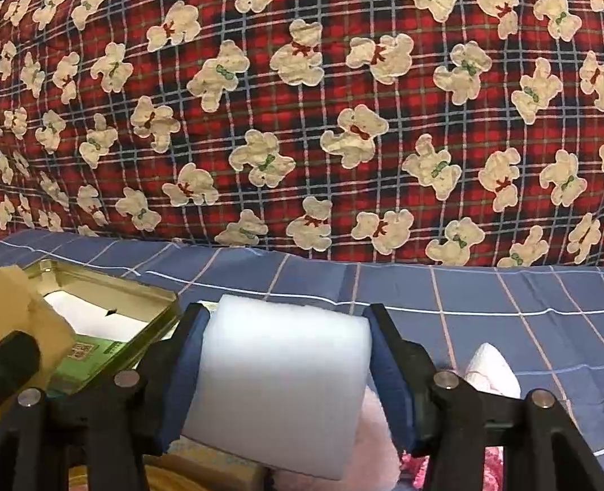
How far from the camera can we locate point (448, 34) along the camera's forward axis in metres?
0.303

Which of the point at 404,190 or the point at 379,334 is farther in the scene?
the point at 404,190

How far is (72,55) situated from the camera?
14.19 inches

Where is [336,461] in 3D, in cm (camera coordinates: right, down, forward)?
(1.1, 6.5, 9.0)

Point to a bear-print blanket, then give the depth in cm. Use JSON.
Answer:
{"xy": [336, 58], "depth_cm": 33.2}

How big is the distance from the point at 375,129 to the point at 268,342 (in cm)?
31.1

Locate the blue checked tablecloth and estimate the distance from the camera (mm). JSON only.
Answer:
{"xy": [562, 340], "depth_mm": 252}

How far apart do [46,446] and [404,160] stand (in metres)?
0.393

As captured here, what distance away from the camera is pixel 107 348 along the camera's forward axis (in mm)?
210

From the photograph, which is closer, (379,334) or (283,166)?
(379,334)

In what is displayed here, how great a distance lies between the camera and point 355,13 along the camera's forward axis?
1.006ft

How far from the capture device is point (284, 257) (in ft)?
1.398

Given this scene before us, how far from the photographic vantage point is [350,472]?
131 mm

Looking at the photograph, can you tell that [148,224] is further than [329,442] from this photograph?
Yes

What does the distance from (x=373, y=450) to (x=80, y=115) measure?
0.514m

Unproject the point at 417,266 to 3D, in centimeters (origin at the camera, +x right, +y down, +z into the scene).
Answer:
(14.2, 2.7, 41.0)

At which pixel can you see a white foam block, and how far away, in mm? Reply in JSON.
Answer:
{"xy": [279, 374], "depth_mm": 104}

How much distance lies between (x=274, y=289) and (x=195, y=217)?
15.9cm

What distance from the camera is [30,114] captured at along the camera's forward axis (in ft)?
1.336

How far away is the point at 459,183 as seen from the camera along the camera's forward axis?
378mm
